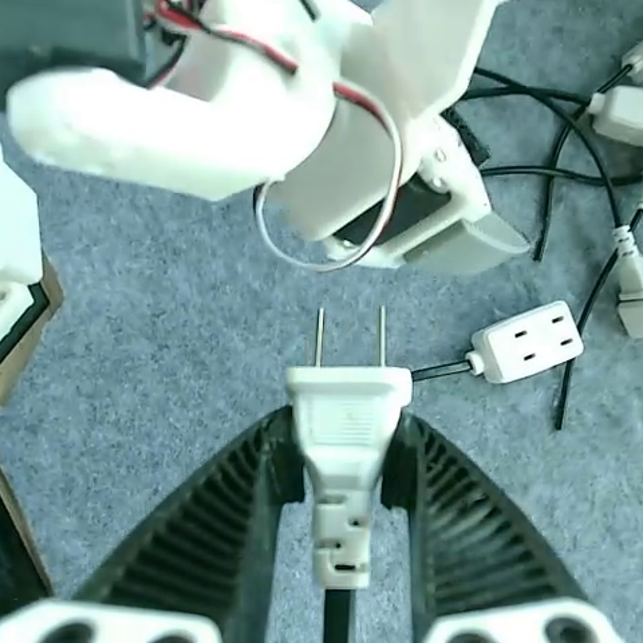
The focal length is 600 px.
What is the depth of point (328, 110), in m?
0.14
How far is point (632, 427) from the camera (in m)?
0.32
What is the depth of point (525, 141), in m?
0.33
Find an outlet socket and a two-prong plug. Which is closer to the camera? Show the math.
Outlet socket: pixel (527, 342), depth ≈ 28.9 cm
Two-prong plug: pixel (344, 402), depth ≈ 12.1 cm
Compare the depths: 12.1 < 28.9
Closer: two-prong plug
